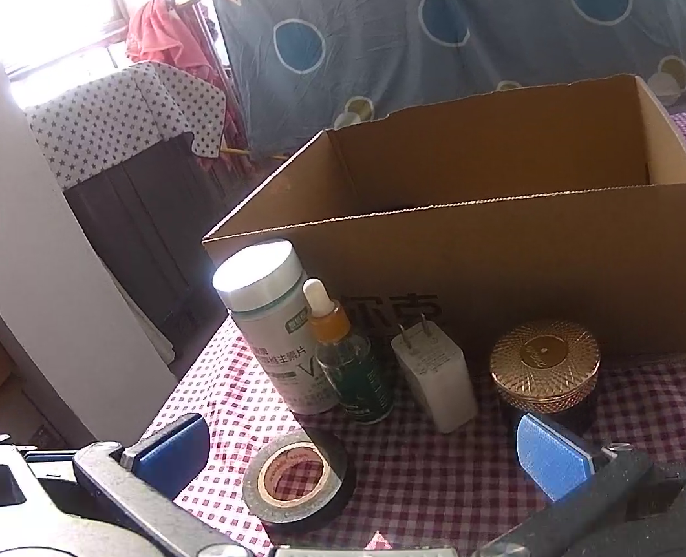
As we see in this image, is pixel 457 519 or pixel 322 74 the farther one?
pixel 322 74

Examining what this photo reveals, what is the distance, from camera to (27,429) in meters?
0.911

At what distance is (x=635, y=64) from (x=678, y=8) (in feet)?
0.812

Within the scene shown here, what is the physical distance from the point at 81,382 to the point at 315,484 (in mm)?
829

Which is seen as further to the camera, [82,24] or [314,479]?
[82,24]

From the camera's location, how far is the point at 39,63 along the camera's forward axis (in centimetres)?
135.0

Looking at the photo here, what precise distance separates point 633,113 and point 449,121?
158 mm

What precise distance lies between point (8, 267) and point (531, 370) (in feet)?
2.970

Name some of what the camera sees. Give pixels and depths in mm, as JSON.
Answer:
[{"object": "white pill bottle", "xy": [272, 327], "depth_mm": 257}, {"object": "gold lid", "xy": [547, 372], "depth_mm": 200}, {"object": "white plug adapter", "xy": [437, 378], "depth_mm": 226}, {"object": "green dropper bottle", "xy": [350, 366], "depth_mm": 250}, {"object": "black tape roll", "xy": [298, 482], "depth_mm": 252}, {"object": "blue sheet", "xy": [466, 10], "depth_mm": 1291}]

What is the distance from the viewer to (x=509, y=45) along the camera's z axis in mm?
1308

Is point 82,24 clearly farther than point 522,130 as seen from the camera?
Yes

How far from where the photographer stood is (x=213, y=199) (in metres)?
1.373

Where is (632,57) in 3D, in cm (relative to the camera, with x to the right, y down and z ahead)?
(86.3, -68.6, 116.8)

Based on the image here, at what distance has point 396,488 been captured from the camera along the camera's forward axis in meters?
0.227

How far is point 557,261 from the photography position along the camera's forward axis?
21.7 centimetres

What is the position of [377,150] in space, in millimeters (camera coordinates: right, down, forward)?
(31, -120, 441)

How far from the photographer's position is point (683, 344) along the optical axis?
8.45 inches

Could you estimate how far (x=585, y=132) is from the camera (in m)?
0.349
